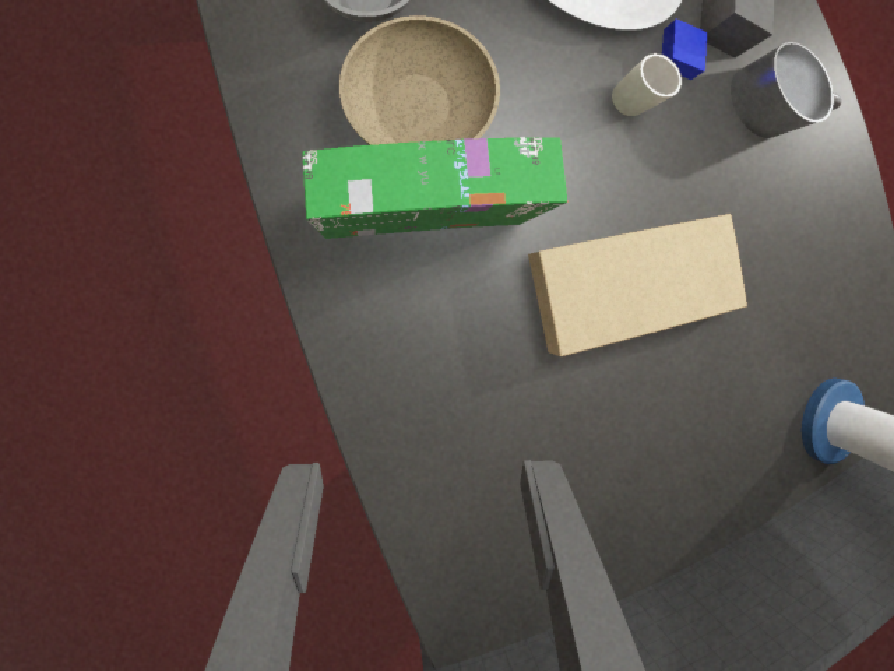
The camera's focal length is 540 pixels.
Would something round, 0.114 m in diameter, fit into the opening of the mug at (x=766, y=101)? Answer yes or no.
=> No
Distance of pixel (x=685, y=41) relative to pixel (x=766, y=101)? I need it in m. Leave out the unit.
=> 0.090
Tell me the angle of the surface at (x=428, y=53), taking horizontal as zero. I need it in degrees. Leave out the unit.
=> 46
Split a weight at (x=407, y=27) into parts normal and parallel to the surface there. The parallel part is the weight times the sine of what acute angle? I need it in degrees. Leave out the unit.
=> 76
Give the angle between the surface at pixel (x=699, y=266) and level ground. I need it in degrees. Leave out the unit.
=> 0
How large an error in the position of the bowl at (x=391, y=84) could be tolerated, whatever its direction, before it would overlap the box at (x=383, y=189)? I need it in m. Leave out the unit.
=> 0.004
